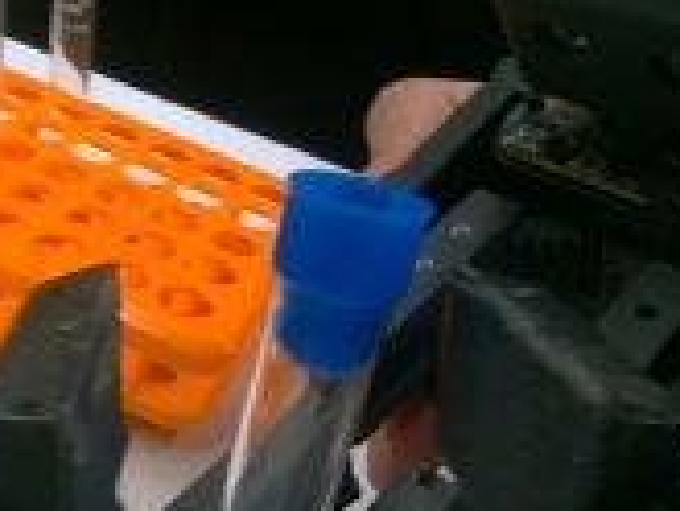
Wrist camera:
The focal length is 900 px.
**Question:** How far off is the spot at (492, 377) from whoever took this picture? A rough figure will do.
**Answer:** 0.10 m

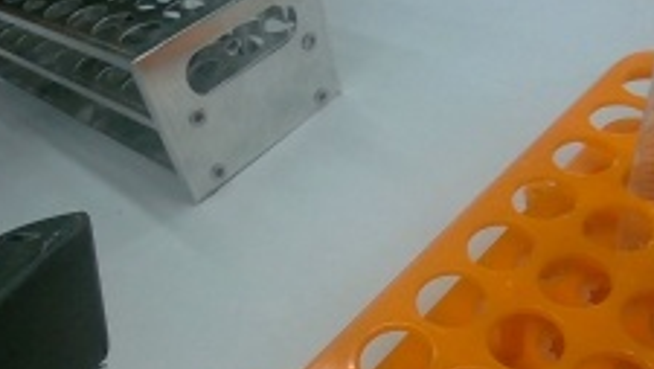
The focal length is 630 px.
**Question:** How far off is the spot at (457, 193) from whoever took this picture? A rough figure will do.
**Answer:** 0.26 m

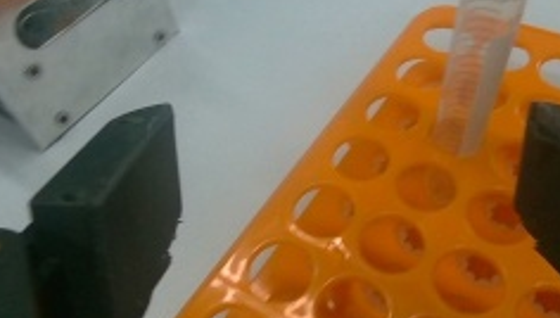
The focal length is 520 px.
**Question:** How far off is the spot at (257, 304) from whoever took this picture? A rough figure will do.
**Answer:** 0.14 m

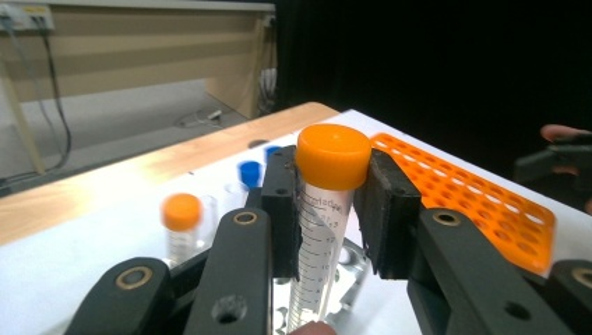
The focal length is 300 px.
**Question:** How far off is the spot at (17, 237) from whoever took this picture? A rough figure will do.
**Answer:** 0.30 m

